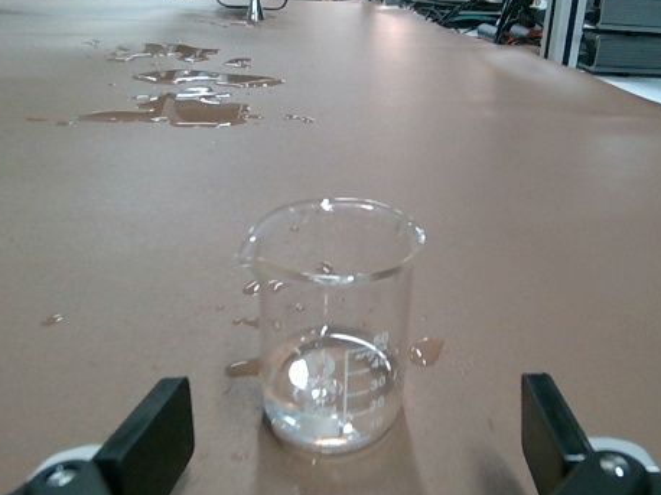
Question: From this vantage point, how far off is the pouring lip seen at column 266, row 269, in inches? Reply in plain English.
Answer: The pouring lip seen at column 266, row 269 has a depth from the camera of 7.1 in.

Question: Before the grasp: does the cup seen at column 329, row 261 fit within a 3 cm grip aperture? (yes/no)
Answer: No

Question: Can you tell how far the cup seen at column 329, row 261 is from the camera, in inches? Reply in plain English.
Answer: The cup seen at column 329, row 261 appears at a camera distance of 8.3 in.

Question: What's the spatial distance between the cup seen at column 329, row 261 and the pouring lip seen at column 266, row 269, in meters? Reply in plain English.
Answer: Going straight from the cup seen at column 329, row 261 to the pouring lip seen at column 266, row 269 covers 0.036 m.

